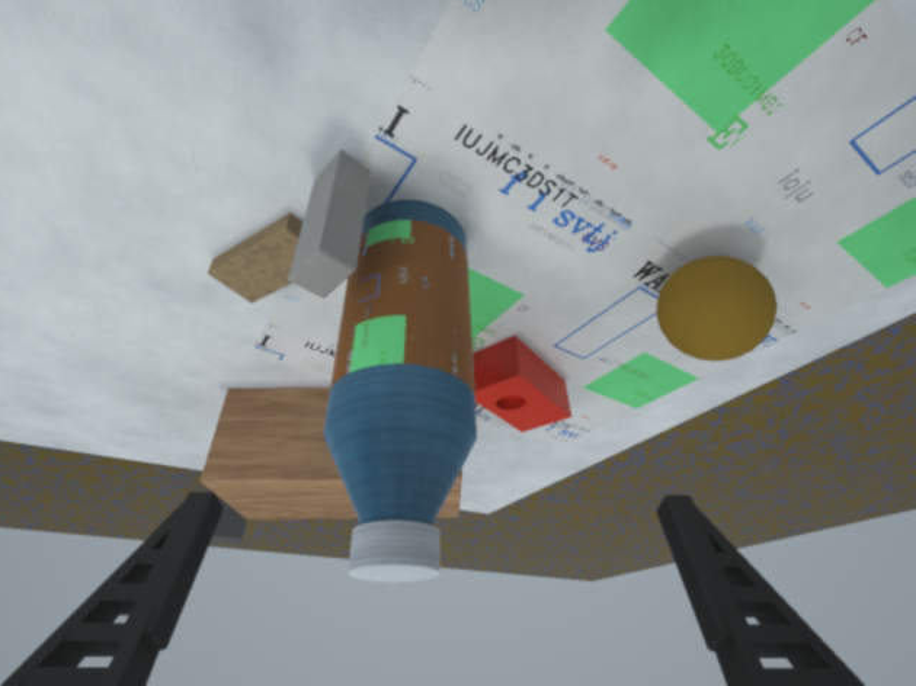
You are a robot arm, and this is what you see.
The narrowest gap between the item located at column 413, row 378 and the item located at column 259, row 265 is 12 mm.
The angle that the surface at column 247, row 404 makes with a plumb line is 0°.
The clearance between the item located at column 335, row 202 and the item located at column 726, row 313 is 160 mm.
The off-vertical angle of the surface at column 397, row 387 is 0°.
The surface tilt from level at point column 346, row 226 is 90°.
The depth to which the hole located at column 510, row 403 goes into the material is 8 mm.
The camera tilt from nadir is 54°.
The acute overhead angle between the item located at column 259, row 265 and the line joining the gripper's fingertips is 33°.
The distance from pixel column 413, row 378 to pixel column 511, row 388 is 154 mm.
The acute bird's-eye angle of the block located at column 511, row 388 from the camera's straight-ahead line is 35°.
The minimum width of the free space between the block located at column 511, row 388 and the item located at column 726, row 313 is 85 mm.
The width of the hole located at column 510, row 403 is 21 mm.
